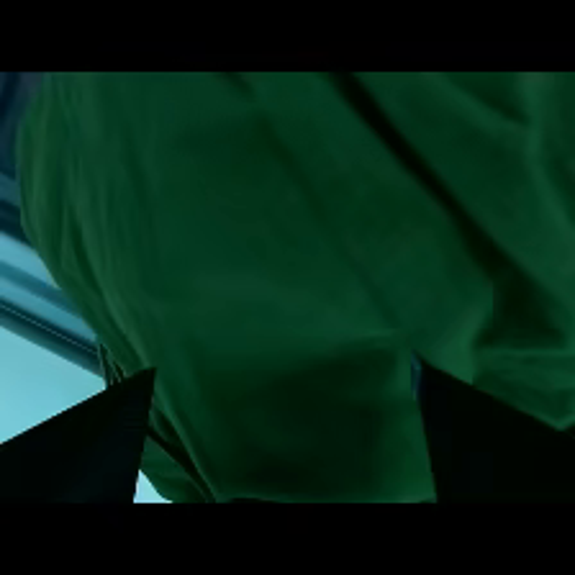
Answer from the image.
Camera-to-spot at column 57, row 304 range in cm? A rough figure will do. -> 31 centimetres
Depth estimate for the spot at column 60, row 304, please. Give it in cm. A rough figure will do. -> 31 centimetres
